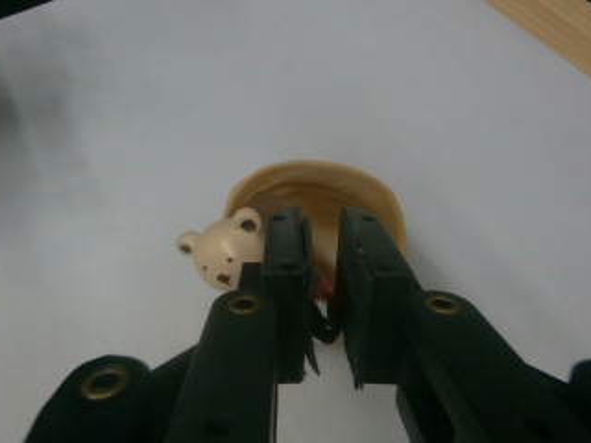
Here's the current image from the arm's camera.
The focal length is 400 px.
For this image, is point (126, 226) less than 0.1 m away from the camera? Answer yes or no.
no
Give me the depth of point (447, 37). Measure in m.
0.323 m
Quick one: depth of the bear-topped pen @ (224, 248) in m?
0.134 m
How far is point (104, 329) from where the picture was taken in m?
0.225 m
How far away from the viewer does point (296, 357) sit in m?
0.082 m
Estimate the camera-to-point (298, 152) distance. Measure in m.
0.277 m
